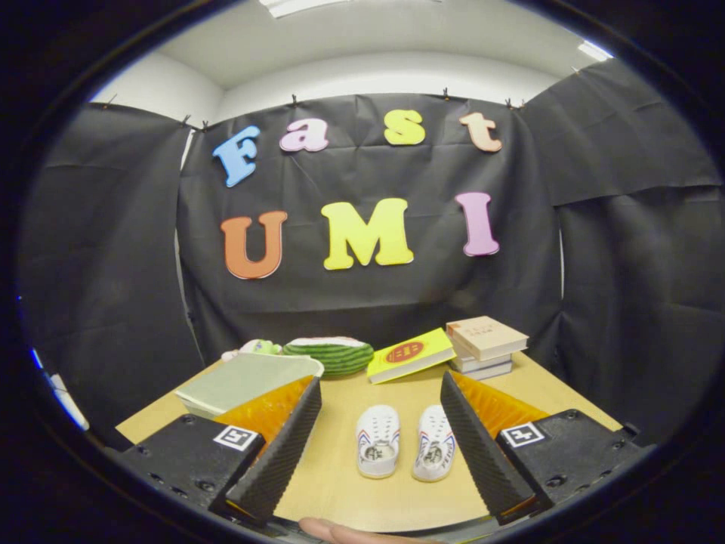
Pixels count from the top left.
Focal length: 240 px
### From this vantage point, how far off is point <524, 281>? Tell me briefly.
About 35.5in from the camera.

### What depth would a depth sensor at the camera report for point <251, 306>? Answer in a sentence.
I'd say 40.3in.

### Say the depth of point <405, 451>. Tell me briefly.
Approximately 13.6in.

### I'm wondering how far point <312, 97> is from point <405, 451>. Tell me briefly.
Looks like 65.0in.

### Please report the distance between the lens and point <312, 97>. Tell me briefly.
37.5in or so.

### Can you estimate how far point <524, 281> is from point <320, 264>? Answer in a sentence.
It's about 35.2in.

